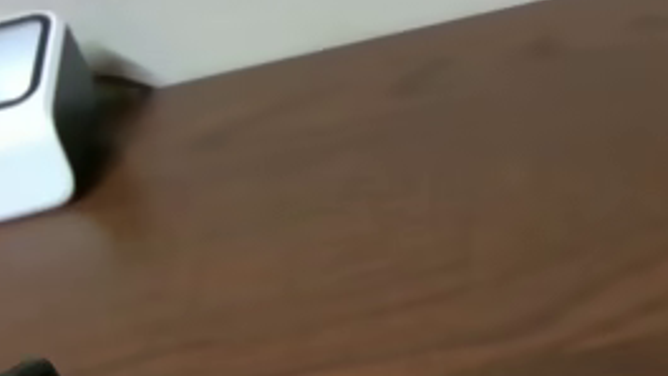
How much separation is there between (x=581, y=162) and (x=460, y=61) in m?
0.14

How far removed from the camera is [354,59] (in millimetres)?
560

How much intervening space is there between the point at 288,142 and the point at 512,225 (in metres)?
0.17

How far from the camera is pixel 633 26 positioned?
490mm

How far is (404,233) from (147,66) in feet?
0.95

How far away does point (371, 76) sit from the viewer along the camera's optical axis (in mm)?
532

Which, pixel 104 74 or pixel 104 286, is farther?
pixel 104 74

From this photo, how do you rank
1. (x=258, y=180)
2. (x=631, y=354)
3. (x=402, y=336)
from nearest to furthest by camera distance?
(x=631, y=354), (x=402, y=336), (x=258, y=180)

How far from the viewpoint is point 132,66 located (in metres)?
0.61

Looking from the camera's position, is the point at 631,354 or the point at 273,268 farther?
the point at 273,268

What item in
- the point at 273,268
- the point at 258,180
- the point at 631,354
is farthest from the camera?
the point at 258,180

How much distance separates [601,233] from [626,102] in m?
0.11

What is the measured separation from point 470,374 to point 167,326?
14.8cm

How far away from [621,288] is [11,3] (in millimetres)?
454

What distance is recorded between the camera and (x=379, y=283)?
14.45 inches

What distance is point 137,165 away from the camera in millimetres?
524

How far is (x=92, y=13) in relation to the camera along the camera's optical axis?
1.920 ft

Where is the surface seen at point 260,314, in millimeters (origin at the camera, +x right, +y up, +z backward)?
(-30, -55, -374)

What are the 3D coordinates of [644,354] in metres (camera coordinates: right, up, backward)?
(0.113, -0.061, -0.288)

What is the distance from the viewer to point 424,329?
1.097 feet

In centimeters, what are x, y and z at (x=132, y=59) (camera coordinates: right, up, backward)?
(-13.8, 9.1, -60.3)

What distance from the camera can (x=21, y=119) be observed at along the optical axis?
48.0cm

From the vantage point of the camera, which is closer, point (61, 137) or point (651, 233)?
point (651, 233)
